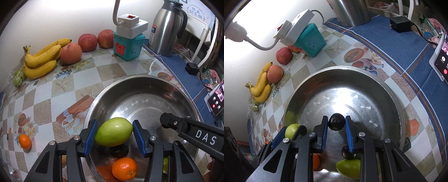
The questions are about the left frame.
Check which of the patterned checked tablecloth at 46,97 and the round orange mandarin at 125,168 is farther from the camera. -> That would be the patterned checked tablecloth.
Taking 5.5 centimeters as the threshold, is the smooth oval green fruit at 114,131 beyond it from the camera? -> Yes
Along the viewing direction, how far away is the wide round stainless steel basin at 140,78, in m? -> 0.176 meters or so.
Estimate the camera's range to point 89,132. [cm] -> I'd estimate 8.6 centimeters.
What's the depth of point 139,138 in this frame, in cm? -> Roughly 7.9 centimeters from the viewpoint.
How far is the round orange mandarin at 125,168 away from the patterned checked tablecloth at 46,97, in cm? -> I'd say 23.1 centimeters.
